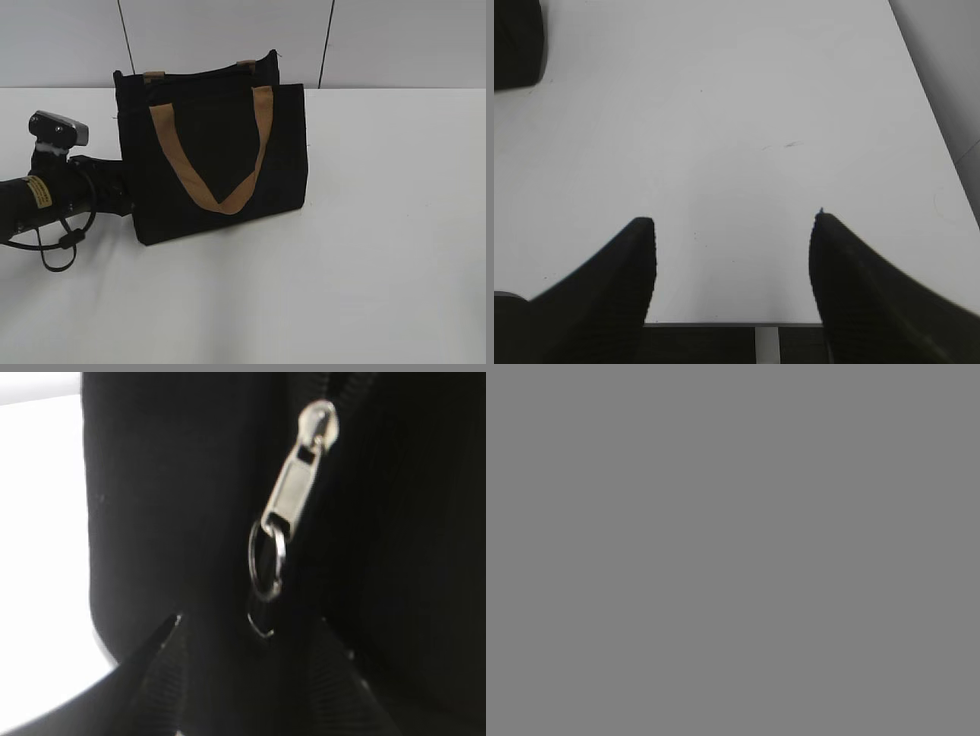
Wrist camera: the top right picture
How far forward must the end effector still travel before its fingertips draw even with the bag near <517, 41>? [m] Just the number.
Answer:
0.254
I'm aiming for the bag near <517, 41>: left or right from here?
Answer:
left
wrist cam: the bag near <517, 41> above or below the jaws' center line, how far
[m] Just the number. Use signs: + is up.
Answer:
+0.038
